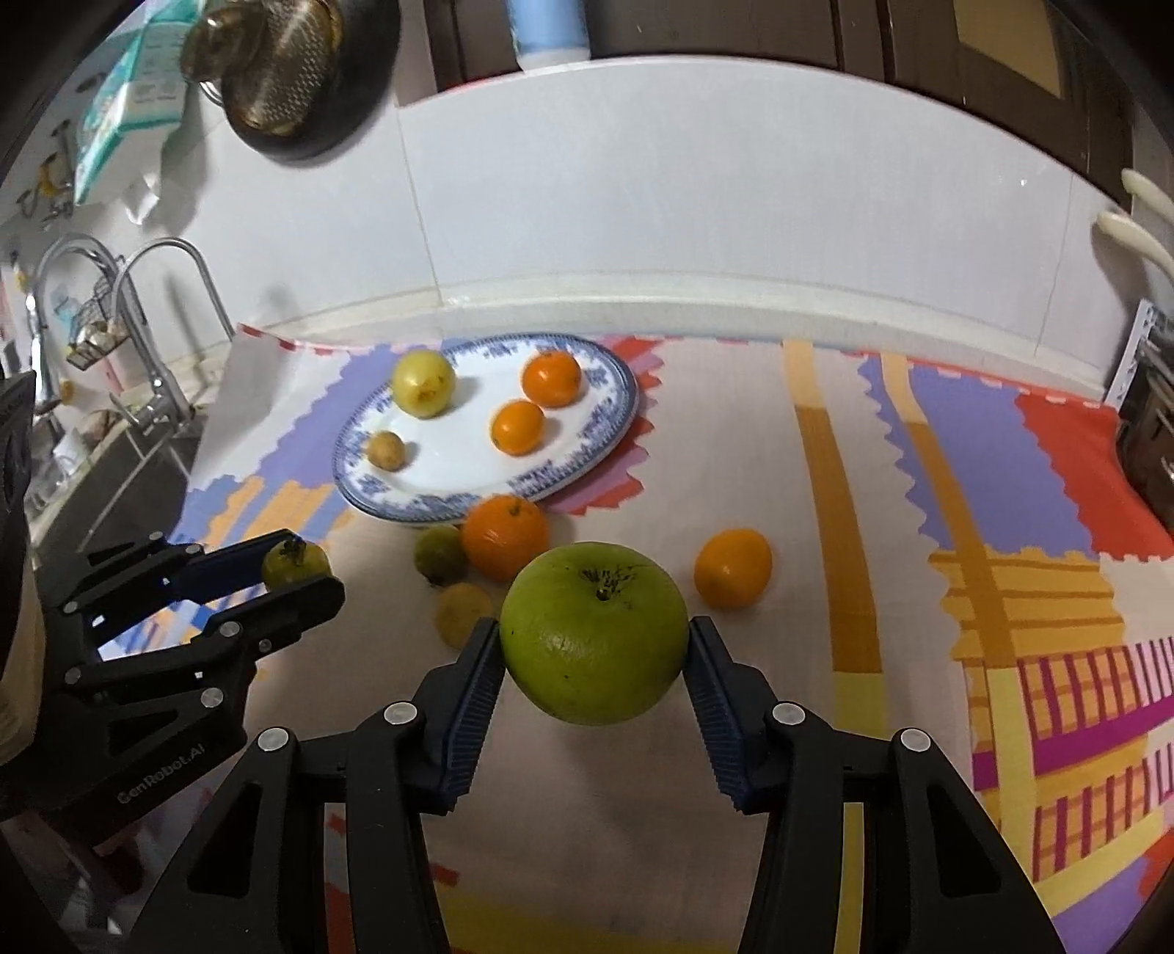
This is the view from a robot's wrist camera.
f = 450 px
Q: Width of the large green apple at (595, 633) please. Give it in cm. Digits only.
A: 4.5
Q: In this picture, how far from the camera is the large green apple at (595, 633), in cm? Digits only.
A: 9.4
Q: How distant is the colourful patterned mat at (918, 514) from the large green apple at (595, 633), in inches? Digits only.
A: 8.7
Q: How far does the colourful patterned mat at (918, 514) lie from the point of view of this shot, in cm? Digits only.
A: 21.1
